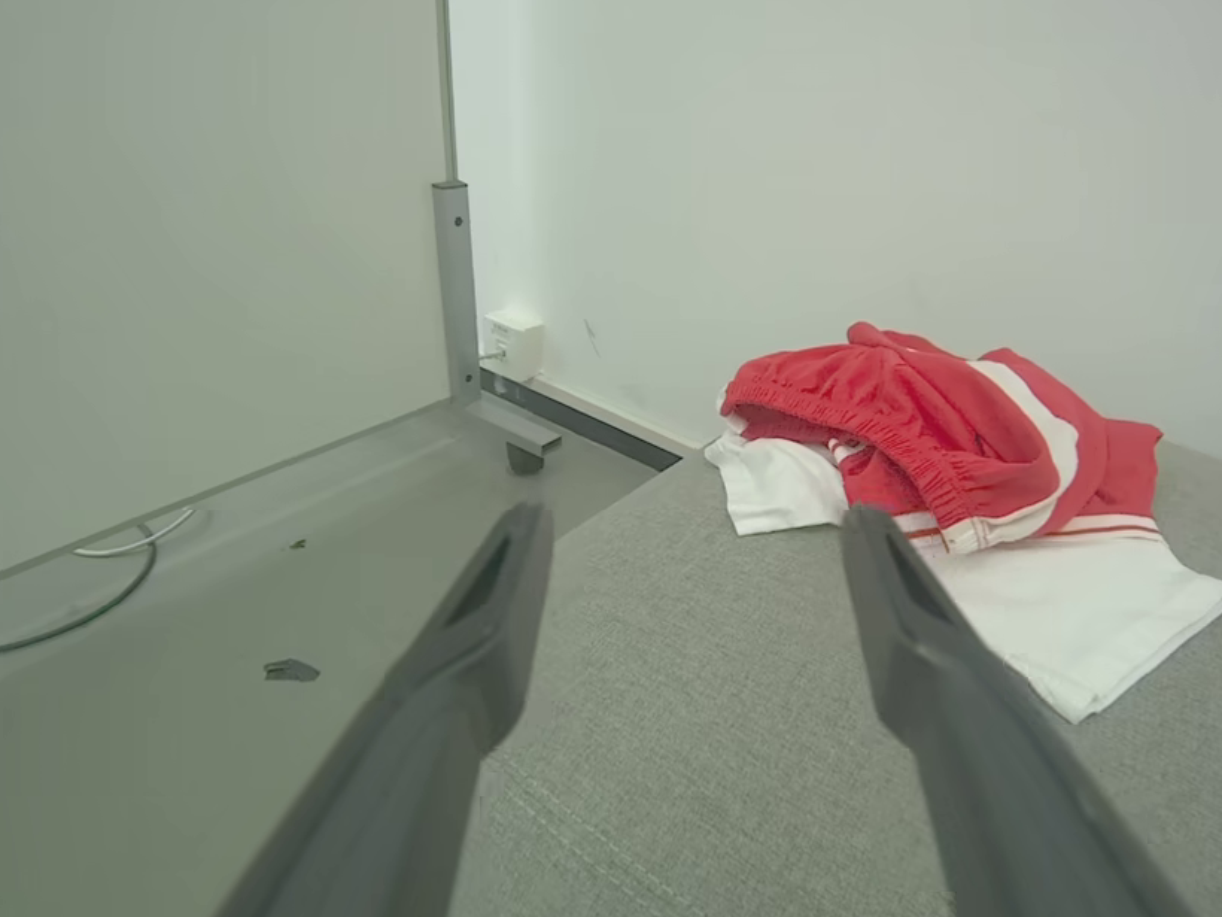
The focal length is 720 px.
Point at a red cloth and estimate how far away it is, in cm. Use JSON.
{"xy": [1011, 471], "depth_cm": 31.8}
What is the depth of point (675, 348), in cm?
96.8
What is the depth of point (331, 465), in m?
1.004
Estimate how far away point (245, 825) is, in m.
0.569
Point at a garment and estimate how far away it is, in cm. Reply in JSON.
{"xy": [912, 431], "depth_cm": 37.2}
